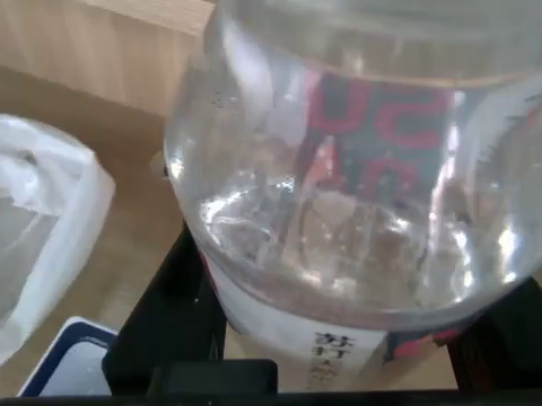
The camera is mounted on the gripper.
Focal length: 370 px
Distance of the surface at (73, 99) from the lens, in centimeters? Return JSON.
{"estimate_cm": 54.2}
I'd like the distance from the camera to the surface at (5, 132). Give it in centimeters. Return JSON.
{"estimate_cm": 39.5}
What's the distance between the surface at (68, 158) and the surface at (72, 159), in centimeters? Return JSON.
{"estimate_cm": 0.5}
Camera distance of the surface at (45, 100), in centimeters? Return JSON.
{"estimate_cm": 53.8}
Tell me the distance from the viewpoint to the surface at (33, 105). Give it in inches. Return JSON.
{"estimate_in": 21.1}
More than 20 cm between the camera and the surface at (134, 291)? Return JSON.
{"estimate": true}
